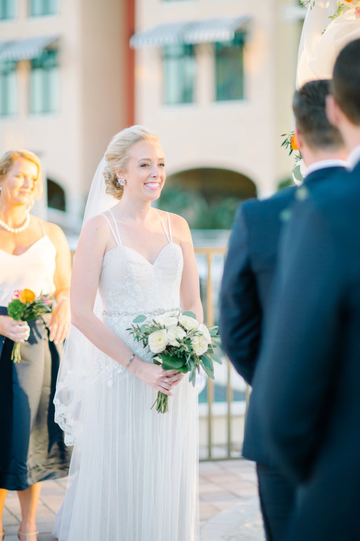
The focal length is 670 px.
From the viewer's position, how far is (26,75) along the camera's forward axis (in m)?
22.7

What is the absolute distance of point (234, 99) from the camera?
20962 millimetres

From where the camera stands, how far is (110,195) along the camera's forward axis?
3.38 metres

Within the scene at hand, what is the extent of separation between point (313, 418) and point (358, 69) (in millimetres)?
726

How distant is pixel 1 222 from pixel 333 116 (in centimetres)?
243

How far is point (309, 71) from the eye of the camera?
9.87ft

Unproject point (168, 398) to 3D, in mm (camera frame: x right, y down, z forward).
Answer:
(-51, 556, 2934)

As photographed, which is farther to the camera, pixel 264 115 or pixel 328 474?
pixel 264 115

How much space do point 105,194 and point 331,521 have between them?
231 cm

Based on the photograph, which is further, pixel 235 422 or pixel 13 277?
pixel 235 422

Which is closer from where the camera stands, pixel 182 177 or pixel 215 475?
pixel 215 475

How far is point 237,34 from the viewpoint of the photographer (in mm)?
20362

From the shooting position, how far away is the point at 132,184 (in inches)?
122

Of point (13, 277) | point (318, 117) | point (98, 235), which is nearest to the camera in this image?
point (318, 117)

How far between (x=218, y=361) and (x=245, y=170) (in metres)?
18.5

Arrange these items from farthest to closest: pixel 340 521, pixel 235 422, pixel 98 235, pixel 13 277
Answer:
1. pixel 235 422
2. pixel 13 277
3. pixel 98 235
4. pixel 340 521

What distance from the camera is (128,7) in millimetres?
23332

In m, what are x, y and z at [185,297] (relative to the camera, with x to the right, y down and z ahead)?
(0.03, 0.13, 3.29)

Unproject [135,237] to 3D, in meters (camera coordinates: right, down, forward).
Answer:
(-0.20, -0.15, 3.06)

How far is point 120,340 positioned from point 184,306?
1.58 ft

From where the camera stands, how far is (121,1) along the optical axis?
23.1 m

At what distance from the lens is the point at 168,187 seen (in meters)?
22.5

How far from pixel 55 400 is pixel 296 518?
82.1 inches
